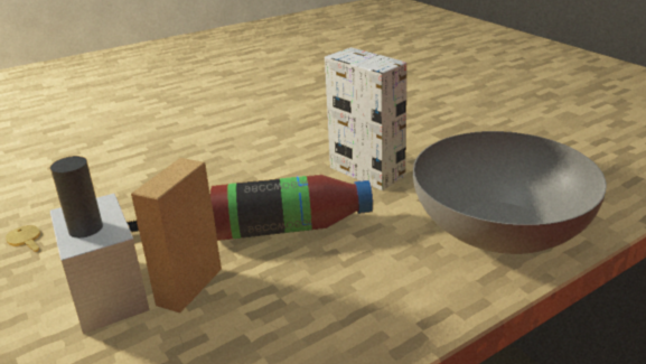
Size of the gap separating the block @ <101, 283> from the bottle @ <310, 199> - 0.068 metres
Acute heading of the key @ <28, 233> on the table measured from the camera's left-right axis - 48 deg
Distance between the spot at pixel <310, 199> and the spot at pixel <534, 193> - 0.216 metres
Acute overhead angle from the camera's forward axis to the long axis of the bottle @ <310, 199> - 85 deg
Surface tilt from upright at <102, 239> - 90 deg
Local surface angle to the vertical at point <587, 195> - 30 deg
